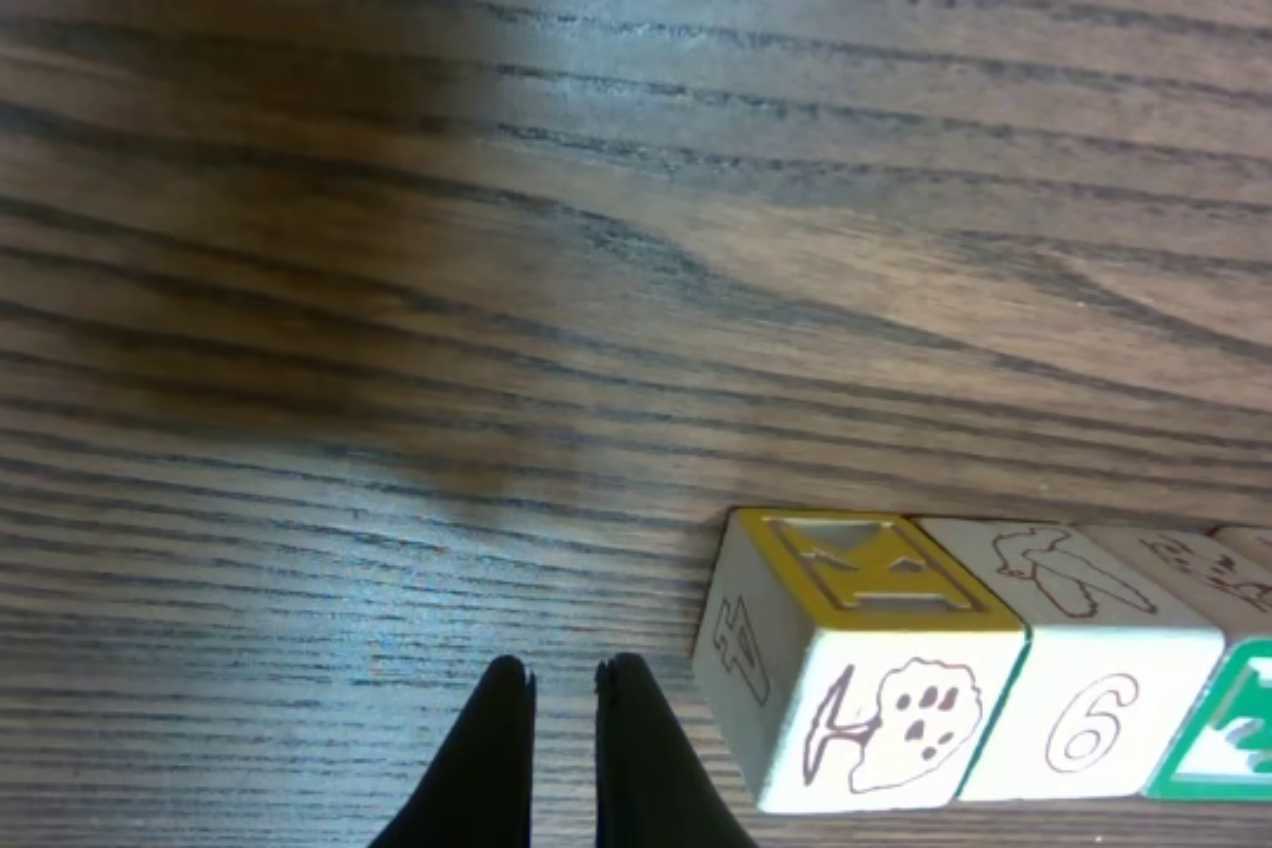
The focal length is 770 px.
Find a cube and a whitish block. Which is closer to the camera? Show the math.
Cube: pixel (858, 648), depth ≈ 9.0 cm
Whitish block: pixel (1235, 762), depth ≈ 11.1 cm
Depths: 9.0 < 11.1
Answer: cube
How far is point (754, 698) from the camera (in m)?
0.103
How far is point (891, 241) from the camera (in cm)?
10.3
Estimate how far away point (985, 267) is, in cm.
10.7
